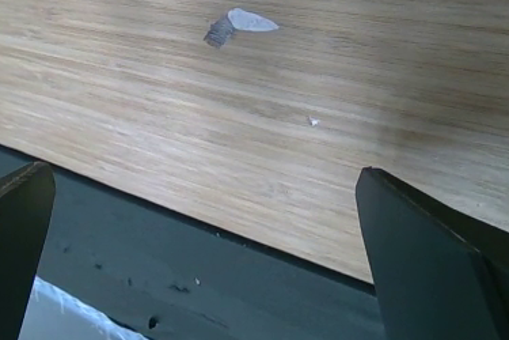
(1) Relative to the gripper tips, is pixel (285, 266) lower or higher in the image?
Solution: lower
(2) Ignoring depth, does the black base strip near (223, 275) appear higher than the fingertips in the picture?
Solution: no
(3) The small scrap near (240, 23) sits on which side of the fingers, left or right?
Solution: right
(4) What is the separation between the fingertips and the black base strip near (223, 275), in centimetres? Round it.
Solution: about 10 centimetres
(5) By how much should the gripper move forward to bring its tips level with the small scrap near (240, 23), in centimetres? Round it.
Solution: about 4 centimetres
